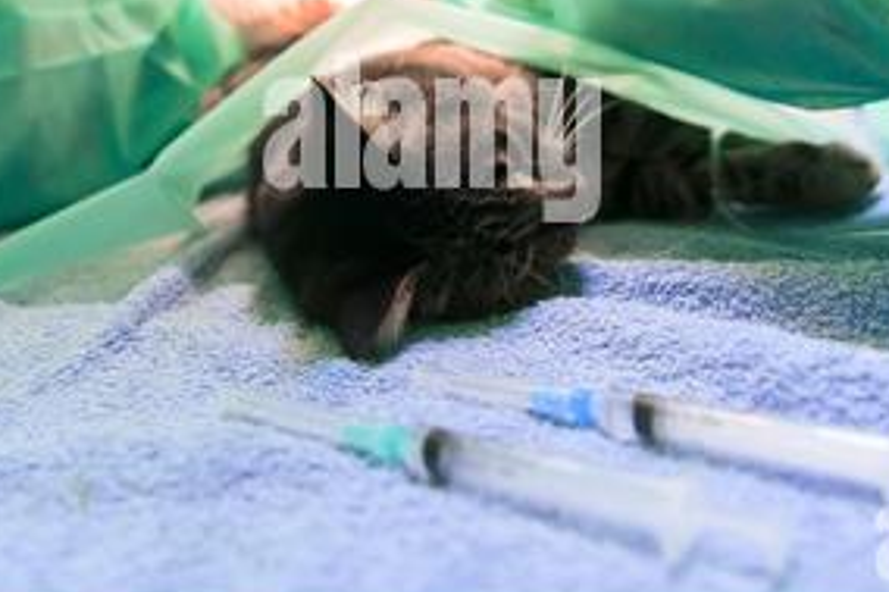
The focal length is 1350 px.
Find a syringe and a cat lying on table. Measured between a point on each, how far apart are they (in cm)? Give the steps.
Syringe: at (759, 443), depth ≈ 29.0 cm
Cat lying on table: at (489, 186), depth ≈ 41.0 cm
Gap in the image plane ≈ 7.5 cm
Depth gap = 41.0 - 29.0 = 12.0 cm
Total distance = √(gap in the image plane² + depth gap²) = √(7.5² + 12.0²) = 14.2 cm
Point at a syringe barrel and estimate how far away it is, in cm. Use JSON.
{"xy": [771, 443], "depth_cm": 28.9}
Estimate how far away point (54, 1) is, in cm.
52.3
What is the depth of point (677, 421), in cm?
30.0
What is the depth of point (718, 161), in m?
0.472
